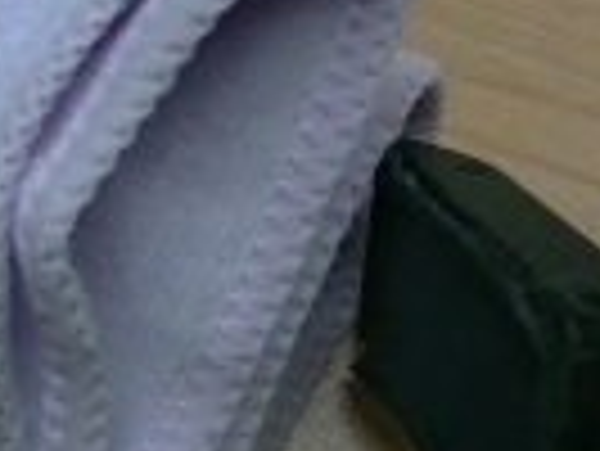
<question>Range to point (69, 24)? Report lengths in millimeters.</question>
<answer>Roughly 68 mm</answer>
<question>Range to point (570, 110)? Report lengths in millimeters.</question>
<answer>Roughly 130 mm</answer>
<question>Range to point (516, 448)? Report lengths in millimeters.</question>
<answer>Roughly 77 mm</answer>
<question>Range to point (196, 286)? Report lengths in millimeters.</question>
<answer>Roughly 79 mm</answer>
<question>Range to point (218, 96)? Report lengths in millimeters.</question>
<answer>Roughly 81 mm</answer>
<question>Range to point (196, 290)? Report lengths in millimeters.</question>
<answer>Roughly 79 mm</answer>
